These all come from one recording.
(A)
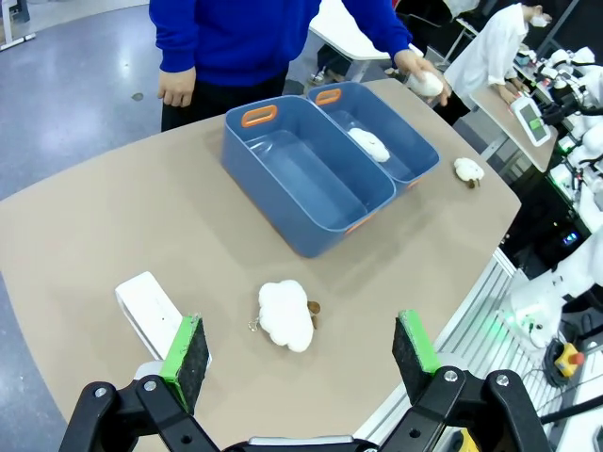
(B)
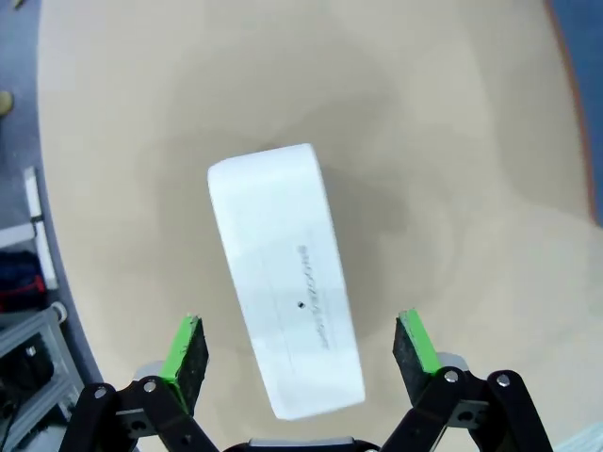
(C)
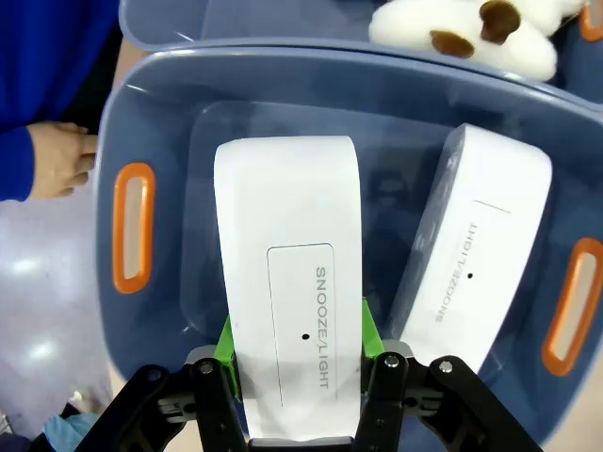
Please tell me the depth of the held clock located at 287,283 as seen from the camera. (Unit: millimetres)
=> 108 mm.
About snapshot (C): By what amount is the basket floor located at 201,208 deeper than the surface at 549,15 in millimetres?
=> 112 mm.
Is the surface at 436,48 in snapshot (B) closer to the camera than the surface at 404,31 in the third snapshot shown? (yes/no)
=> No.
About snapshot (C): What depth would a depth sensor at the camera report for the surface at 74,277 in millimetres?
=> 1398 mm.
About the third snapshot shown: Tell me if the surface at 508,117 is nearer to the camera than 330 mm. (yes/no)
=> Yes.
